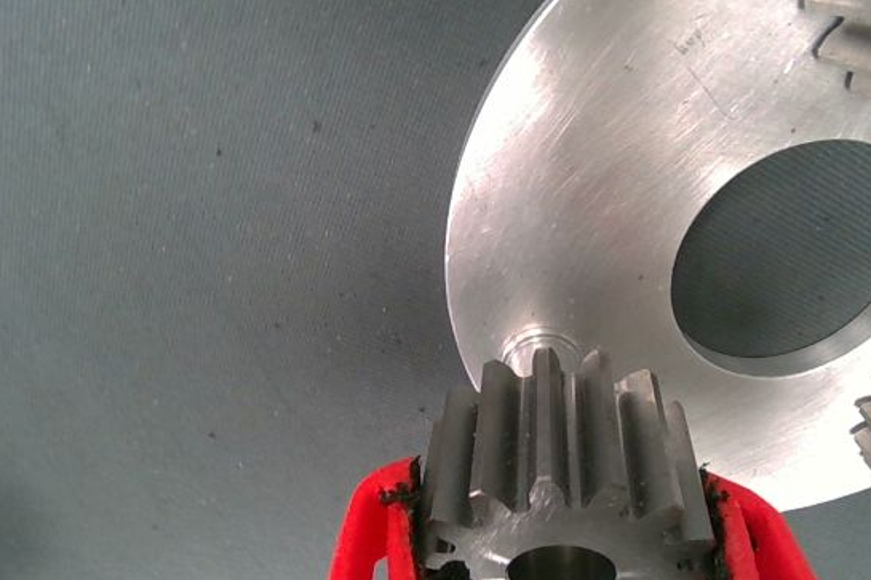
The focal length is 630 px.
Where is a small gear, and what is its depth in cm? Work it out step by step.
Pixel: (564, 492)
Edge pixels: (424, 496), (702, 496)
Size in the image = 702 − 424 = 278 px
True size ≈ 3.7 cm
Depth = focal length × true size / size in the image = 630 × 3.7 / 278 = 8.4 cm
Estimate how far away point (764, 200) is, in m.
0.123
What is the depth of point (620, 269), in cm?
12.6
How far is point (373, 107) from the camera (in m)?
0.114
